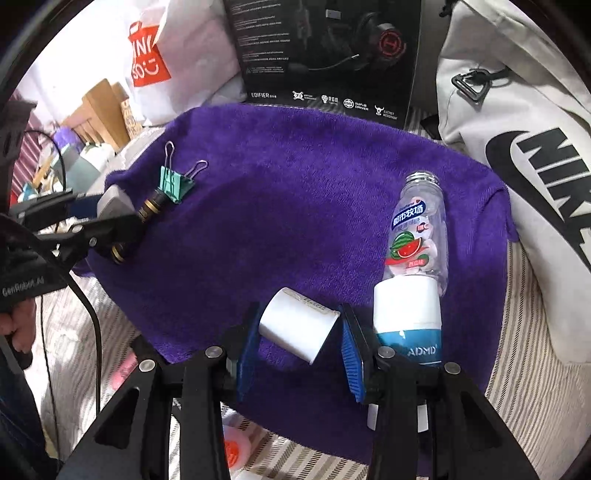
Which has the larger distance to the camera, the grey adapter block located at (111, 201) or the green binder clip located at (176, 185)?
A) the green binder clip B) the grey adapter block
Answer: A) the green binder clip
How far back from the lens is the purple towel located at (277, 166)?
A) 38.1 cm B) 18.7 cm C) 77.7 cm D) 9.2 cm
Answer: B) 18.7 cm
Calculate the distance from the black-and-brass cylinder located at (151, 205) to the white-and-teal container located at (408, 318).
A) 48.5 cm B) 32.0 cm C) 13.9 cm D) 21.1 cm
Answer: D) 21.1 cm
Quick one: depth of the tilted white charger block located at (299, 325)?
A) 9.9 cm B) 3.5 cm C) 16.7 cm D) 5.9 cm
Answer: A) 9.9 cm
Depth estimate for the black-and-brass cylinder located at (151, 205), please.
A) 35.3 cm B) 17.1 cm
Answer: B) 17.1 cm
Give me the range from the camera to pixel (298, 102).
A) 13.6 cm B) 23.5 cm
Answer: B) 23.5 cm
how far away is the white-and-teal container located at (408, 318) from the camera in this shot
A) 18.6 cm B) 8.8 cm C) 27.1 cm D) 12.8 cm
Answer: B) 8.8 cm
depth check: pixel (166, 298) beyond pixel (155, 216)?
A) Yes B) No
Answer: B) No
